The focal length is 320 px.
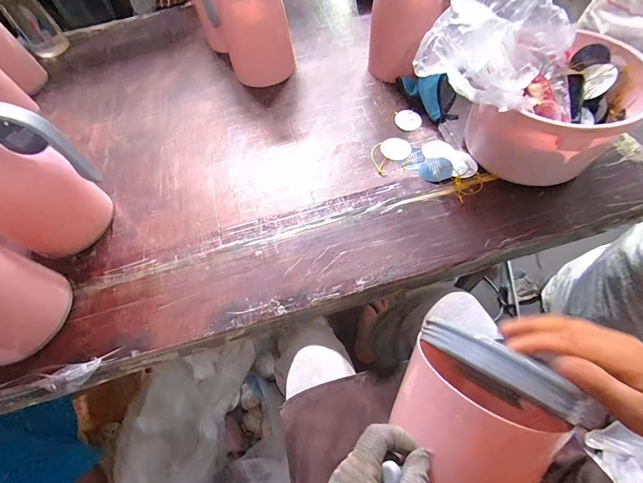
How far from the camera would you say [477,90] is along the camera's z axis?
1.288 ft

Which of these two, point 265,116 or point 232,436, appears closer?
point 265,116

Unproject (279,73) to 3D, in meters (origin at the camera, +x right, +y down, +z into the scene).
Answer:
(-0.092, -0.370, 0.705)

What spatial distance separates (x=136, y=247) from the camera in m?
0.523

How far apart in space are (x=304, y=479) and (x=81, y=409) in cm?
94.7

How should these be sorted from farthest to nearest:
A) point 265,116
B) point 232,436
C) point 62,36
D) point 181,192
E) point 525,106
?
point 62,36 > point 232,436 > point 265,116 > point 181,192 > point 525,106

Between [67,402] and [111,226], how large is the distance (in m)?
0.419

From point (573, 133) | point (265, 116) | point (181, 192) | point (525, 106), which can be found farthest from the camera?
point (265, 116)

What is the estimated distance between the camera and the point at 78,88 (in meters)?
0.778

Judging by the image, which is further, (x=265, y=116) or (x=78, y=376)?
(x=265, y=116)

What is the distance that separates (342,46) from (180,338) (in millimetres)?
738

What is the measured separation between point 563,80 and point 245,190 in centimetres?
53.4

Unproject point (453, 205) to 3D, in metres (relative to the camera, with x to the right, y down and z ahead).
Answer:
(0.211, -0.058, 0.509)

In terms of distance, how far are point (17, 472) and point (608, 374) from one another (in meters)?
0.829

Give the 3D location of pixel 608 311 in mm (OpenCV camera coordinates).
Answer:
(594, 145, 661)

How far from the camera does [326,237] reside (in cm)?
49.8

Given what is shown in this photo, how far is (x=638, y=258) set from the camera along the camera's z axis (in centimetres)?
58.8

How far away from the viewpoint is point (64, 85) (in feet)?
2.578

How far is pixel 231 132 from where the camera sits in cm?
64.2

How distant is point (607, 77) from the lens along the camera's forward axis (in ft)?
1.546

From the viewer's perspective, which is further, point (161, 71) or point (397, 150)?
point (161, 71)

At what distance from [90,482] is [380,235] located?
0.944 meters

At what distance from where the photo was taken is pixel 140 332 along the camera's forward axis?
45.0 cm
